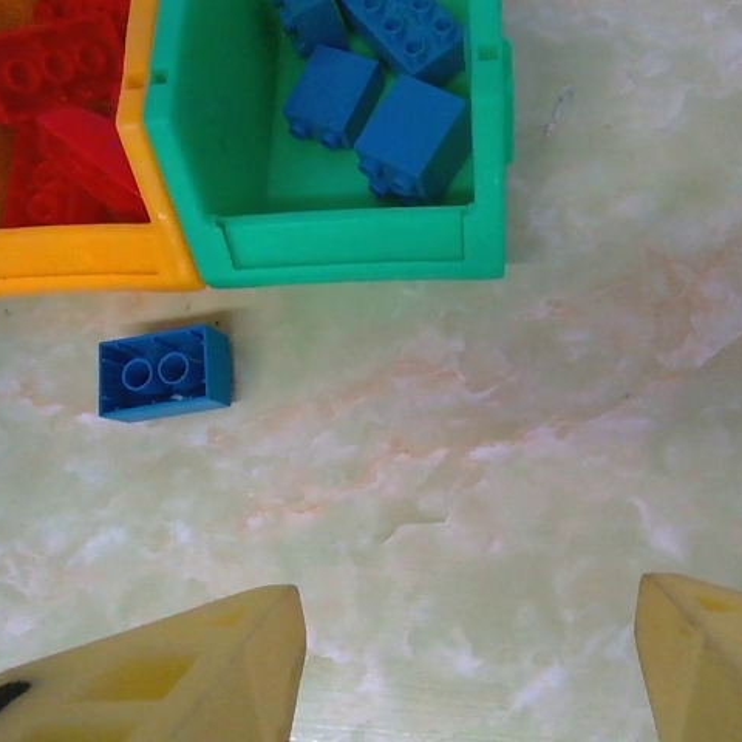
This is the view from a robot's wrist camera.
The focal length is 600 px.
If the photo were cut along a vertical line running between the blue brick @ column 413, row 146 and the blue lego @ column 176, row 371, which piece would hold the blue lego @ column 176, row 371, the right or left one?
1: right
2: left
2
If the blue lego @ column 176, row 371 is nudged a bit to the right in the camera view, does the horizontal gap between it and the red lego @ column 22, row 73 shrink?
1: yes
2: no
2
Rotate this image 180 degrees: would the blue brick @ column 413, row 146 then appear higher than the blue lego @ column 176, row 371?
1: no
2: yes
1
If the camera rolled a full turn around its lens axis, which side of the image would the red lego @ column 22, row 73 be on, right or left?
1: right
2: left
2
